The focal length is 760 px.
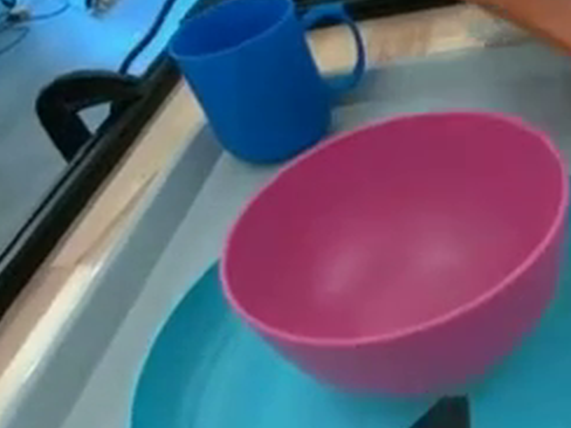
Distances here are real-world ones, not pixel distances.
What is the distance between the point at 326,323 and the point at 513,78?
26.4 centimetres

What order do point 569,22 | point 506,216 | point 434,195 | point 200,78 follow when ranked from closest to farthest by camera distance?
point 506,216, point 434,195, point 569,22, point 200,78

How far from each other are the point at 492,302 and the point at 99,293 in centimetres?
29.5

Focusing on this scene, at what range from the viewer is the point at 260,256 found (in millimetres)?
360

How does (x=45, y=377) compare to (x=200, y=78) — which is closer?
(x=45, y=377)

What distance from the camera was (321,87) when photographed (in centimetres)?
55.5

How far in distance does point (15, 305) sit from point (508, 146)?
0.36m

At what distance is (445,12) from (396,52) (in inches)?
2.65

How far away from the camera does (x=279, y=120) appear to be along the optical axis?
1.748 feet

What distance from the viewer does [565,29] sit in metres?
0.41

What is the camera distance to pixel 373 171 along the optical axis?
0.39 metres

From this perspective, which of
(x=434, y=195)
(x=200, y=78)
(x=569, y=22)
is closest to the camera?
(x=434, y=195)

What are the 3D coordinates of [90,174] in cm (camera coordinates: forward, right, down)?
(64.1, -14.4, -2.8)

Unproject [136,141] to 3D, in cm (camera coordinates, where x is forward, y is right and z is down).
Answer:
(67.6, -11.6, -5.7)

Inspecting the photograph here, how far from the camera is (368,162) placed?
384mm

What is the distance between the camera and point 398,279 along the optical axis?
37.6cm

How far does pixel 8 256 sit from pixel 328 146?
29.0cm

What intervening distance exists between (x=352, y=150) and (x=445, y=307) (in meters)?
0.09

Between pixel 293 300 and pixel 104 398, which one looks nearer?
pixel 293 300

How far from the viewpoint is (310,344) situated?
10.85 inches

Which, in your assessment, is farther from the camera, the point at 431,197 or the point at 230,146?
the point at 230,146

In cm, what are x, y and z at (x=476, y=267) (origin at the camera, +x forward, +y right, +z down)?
(35.7, 9.1, 2.5)

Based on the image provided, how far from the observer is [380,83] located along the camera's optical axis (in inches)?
22.56
